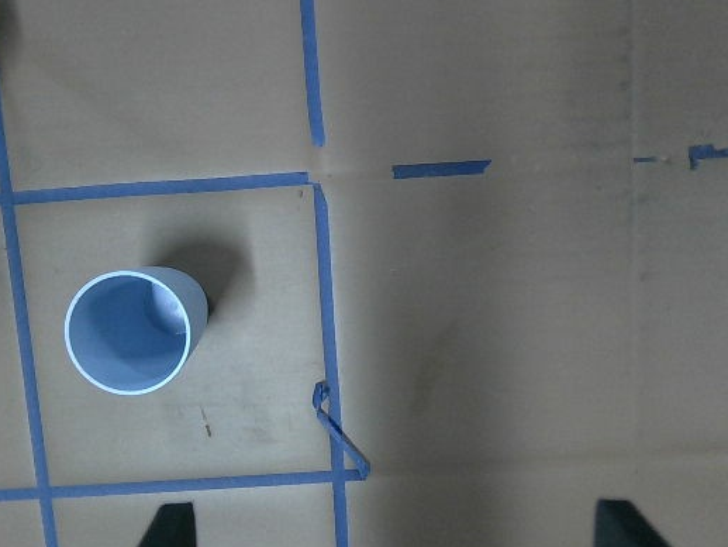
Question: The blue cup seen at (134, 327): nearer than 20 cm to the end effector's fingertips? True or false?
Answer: False

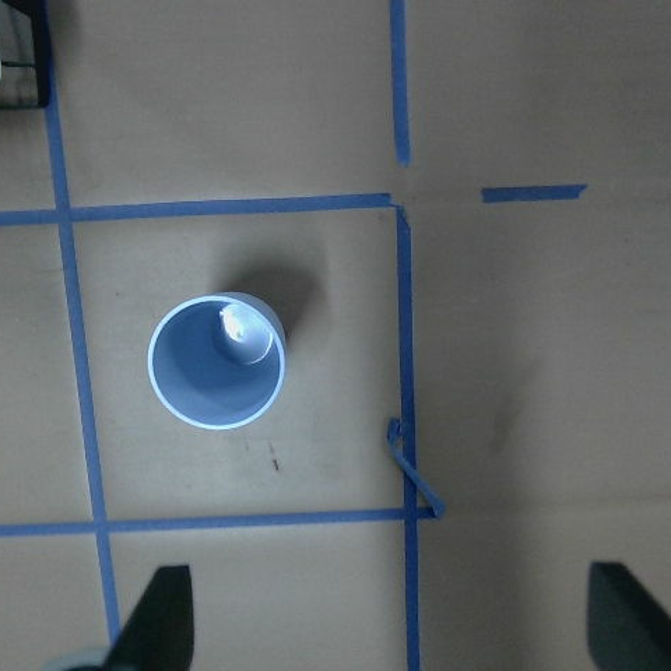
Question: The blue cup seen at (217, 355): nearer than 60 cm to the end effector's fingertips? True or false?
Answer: True

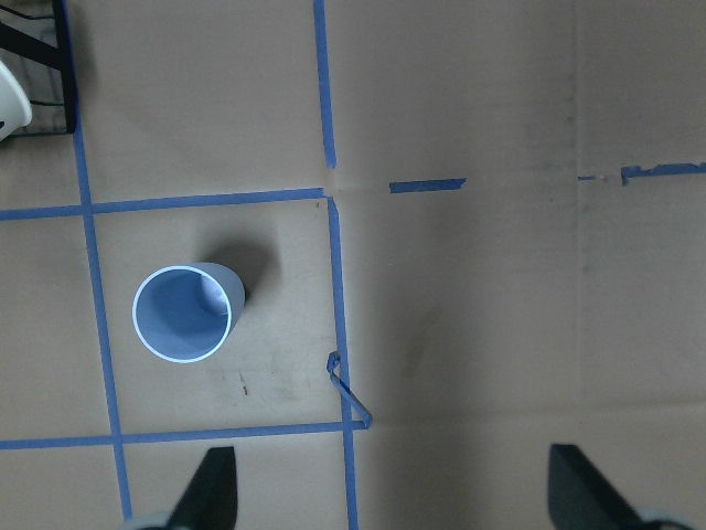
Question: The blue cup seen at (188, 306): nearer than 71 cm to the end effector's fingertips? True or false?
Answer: True

